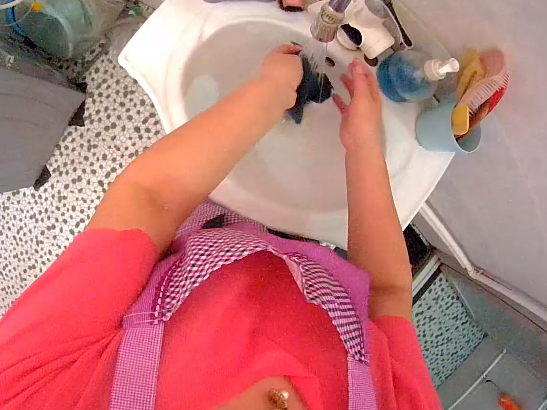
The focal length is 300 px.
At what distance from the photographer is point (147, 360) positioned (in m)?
0.144

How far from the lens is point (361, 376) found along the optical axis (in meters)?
0.192

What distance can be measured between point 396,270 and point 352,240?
0.252ft

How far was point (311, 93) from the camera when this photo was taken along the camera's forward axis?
0.511 metres

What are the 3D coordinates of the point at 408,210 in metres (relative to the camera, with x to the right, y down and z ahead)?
(0.270, 0.008, 0.539)

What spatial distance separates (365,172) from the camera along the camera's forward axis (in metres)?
0.375

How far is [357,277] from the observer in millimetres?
314

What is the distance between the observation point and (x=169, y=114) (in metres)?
0.460

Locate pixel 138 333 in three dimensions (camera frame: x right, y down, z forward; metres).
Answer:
(-0.081, 0.081, 0.157)

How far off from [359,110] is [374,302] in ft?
0.805

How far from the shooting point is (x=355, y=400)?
0.173 metres

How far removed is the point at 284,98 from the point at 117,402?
0.352 meters

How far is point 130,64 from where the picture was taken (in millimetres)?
429

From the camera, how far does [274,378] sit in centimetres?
17.5

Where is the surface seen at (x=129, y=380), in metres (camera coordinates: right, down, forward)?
(-0.078, 0.101, 0.131)

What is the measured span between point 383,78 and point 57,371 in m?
0.567
